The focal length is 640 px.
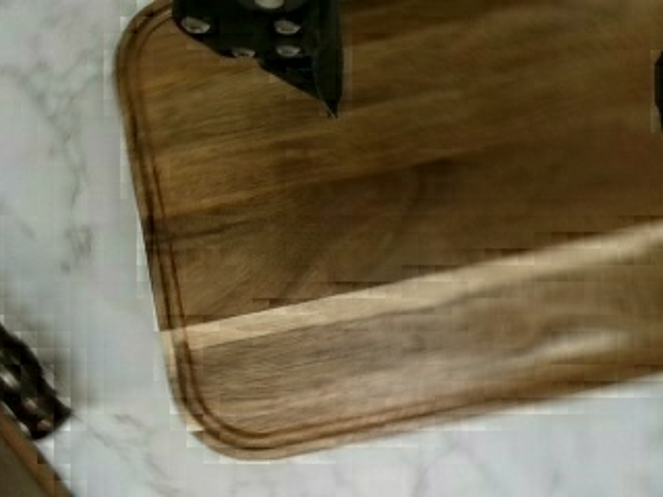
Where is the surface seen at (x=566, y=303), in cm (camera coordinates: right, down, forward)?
(14.7, 3.4, 39.3)

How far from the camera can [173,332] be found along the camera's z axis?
400mm

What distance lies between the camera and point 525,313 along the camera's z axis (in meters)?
0.393

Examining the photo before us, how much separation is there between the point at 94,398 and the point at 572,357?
0.299 m

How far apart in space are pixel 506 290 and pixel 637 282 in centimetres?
8.3

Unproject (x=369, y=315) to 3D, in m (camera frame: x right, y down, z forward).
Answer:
(0.024, 0.042, 0.396)

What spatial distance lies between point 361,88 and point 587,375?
233 millimetres

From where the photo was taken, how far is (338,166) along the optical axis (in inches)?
16.25

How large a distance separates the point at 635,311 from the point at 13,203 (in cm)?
40.6

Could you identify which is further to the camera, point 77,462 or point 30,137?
point 30,137

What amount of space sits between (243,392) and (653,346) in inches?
10.06

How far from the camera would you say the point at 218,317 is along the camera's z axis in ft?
1.313

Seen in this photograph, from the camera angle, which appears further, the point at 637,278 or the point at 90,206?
the point at 90,206

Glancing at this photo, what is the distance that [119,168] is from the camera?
1.419ft

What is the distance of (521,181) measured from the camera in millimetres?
406

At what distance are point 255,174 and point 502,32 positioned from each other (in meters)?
0.191

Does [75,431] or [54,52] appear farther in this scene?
[54,52]

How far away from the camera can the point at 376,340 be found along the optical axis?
0.394 metres

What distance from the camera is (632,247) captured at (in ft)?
1.303

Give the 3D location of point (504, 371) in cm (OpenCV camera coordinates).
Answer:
(10.7, 7.6, 38.9)

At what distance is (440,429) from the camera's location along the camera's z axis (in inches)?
15.40
